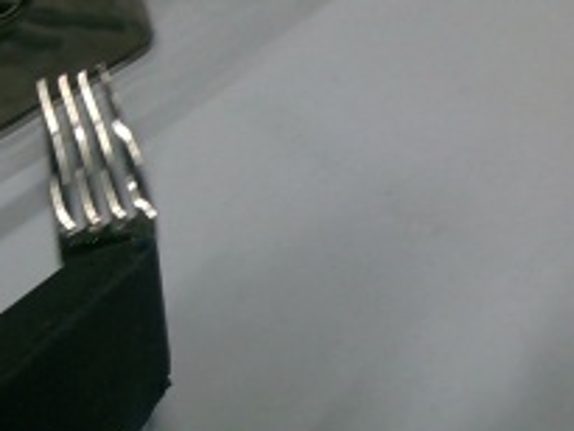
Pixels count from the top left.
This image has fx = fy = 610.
Give me the depth of the point at (35, 37). Use a full sentence. -> The distance from the camera to the point at (35, 37) comes out to 18.1 cm.
is the point at (12, 331) more distant from the lens than the point at (522, 74)
(Y/N) -> N
Between the point at (113, 284) and the point at (284, 20), what's closest to the camera? Use a full sentence. -> Depth-wise, of the point at (113, 284) and the point at (284, 20), the nearer is the point at (113, 284).
